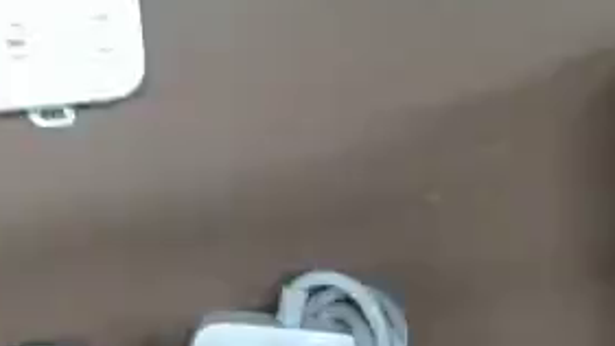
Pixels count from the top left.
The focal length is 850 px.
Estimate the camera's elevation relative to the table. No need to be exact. 386 millimeters
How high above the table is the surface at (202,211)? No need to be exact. 0 millimeters
